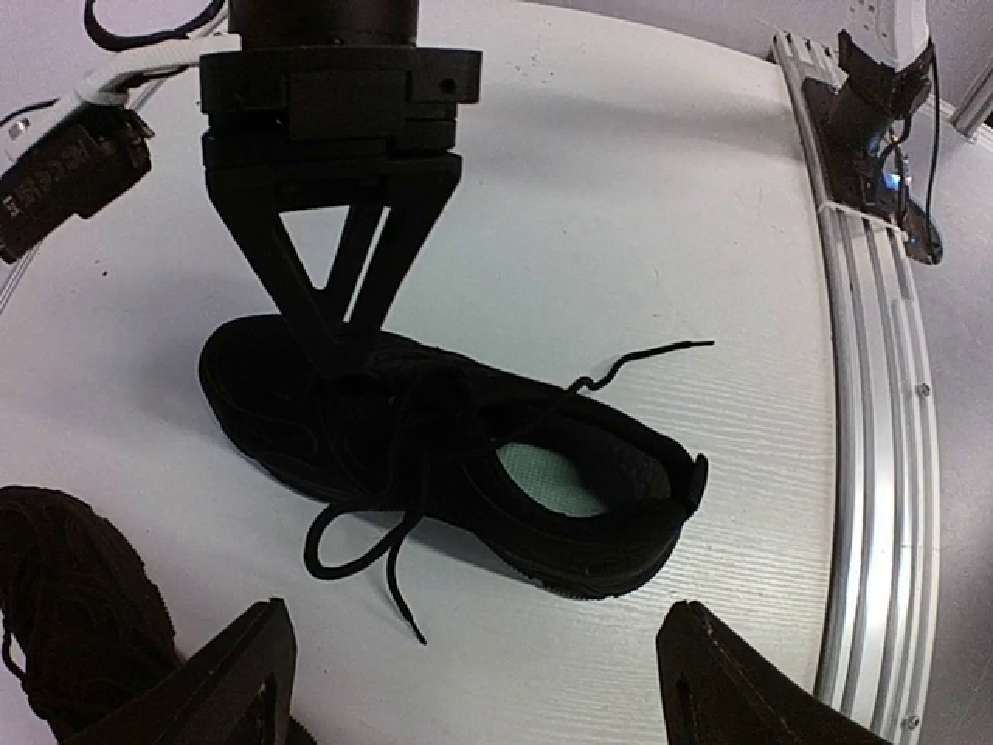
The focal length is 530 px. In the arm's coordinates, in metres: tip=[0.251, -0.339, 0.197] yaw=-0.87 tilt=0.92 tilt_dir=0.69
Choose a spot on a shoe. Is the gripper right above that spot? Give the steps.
Shoe: pixel (419, 435)
Spot straight below the gripper: (482, 621)
Error right in the picture ≈ -0.025 m
Error up in the picture ≈ 0.074 m
Picture right, in the arm's axes = (cos(yaw), sin(yaw)) = (cos(-0.87), sin(-0.87)) = (0.645, -0.764)
Picture up, in the arm's axes = (-sin(yaw), cos(yaw)) = (0.764, 0.645)
Move = error right · picture right + error up · picture up = -0.025 · (0.645, -0.764) + 0.074 · (0.764, 0.645) = (0.040, 0.067) m
New position = tip + move = (0.251, -0.339) + (0.040, 0.067) = (0.291, -0.272) m
Distance to move = √(0.040² + 0.067²) = 0.078 m
Lined up (within 0.02 m)? 0.078 ≥ 0.02, so no
